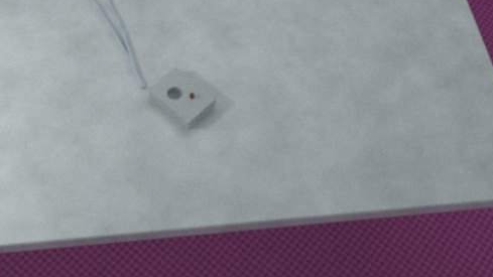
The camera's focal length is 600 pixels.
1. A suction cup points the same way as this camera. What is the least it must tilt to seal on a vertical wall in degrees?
61°.
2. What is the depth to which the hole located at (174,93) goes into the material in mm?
13 millimetres.
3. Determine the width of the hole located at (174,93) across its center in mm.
23 millimetres.
